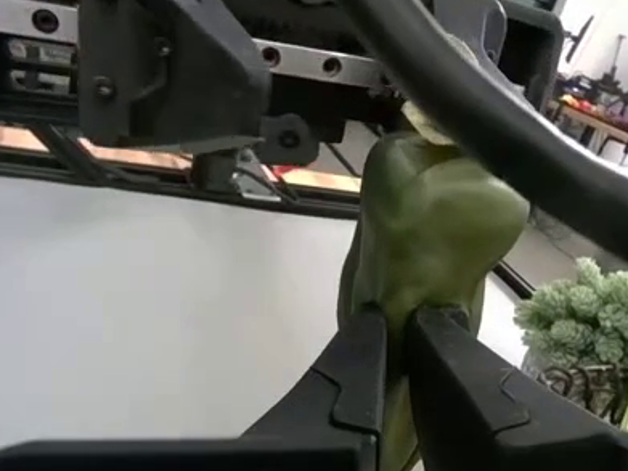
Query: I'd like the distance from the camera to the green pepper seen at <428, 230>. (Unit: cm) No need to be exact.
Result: About 9 centimetres
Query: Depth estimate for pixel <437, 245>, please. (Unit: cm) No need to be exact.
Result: About 10 centimetres
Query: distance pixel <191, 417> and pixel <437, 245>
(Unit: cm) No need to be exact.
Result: About 30 centimetres
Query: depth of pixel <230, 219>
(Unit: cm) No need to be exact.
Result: About 63 centimetres
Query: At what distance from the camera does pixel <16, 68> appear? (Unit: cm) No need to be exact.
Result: About 15 centimetres
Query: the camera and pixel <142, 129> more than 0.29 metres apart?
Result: No
